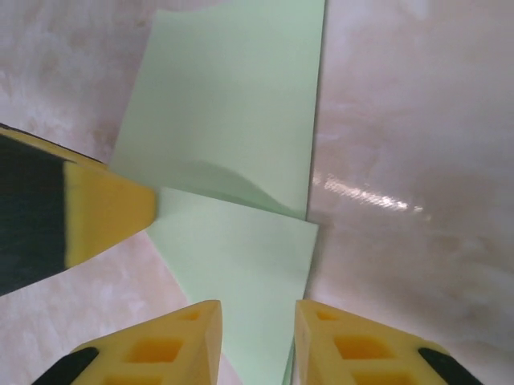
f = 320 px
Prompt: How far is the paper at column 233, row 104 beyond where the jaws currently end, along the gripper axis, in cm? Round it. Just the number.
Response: 9

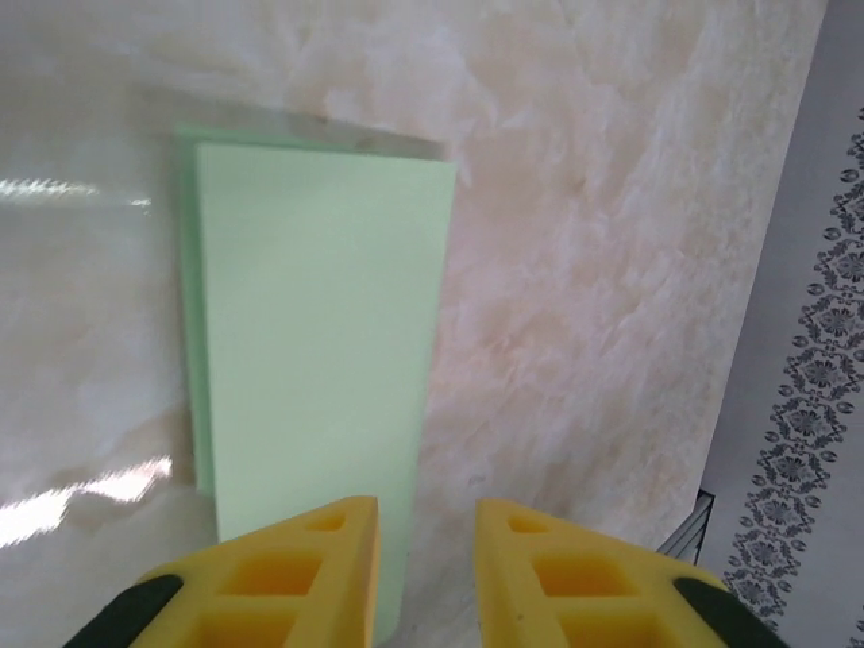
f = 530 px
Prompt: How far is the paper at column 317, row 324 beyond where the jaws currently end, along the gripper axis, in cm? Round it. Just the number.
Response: 8

